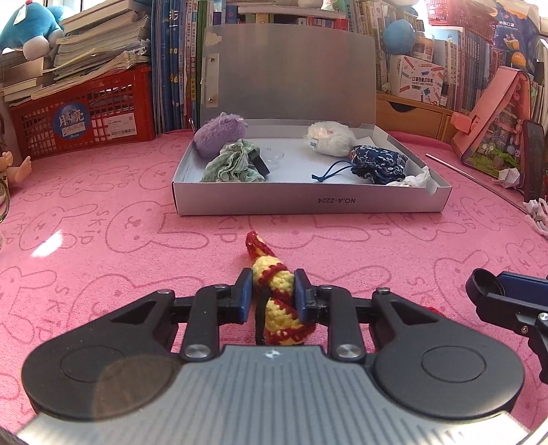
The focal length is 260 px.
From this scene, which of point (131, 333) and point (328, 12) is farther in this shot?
point (328, 12)

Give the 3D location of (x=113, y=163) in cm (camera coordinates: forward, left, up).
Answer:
(33.6, 24.8, 8.0)

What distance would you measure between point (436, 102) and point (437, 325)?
1.907 feet

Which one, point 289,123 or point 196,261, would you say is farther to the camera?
point 289,123

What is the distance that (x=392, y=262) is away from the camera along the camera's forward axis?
19.3cm

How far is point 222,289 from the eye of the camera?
0.355 feet

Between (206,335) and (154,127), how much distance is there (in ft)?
1.48

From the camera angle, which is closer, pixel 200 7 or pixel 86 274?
pixel 86 274

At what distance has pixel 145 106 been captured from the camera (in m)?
0.39

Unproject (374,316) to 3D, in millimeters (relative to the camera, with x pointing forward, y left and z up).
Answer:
(89, -39, -40)

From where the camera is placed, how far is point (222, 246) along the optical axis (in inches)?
8.01

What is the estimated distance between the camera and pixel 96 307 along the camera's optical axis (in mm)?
141

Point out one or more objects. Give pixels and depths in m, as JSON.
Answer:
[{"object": "red basket", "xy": [82, 120], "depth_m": 0.375}, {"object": "open grey box", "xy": [308, 202], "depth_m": 0.234}, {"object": "blue pouch", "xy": [377, 164], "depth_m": 0.278}, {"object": "pink rabbit-print mat", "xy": [103, 223], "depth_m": 0.217}]

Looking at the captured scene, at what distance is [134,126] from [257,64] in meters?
0.25

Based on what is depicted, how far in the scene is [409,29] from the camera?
365 millimetres

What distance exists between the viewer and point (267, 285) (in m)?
0.14

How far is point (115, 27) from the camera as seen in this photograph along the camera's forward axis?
0.29m

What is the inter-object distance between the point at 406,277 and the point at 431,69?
49.5 centimetres
